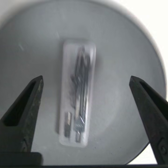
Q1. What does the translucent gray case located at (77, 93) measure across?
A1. approximately 0.040 m

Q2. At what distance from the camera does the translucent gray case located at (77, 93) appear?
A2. approximately 0.191 m

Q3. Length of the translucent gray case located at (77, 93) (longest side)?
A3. approximately 0.139 m

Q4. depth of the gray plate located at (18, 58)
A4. approximately 0.191 m

